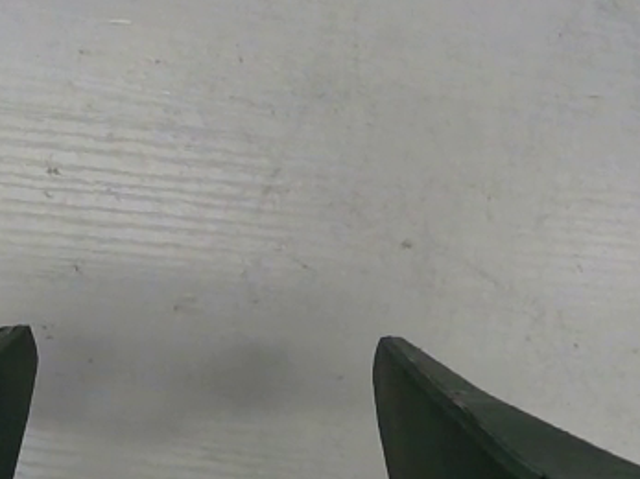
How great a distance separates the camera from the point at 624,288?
0.837 feet

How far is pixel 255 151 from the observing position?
22.1 centimetres

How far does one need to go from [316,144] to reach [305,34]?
0.034 m

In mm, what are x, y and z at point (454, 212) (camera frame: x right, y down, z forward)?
(42, -8, 239)

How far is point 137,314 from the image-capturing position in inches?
8.25

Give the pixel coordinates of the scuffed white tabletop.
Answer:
(229, 93)

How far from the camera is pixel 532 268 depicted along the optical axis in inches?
9.68

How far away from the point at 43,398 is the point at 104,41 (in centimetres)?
10.6

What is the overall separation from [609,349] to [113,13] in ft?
0.631

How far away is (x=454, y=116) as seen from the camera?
0.785 feet

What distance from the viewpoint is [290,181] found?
224mm

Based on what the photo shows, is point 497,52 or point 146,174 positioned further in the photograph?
point 497,52

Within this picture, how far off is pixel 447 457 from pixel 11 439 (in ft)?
0.267

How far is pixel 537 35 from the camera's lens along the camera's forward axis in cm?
24.8

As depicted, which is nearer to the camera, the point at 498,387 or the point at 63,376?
the point at 63,376

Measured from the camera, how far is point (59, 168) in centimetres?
20.4

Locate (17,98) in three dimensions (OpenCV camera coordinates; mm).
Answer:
(-87, -41, 202)
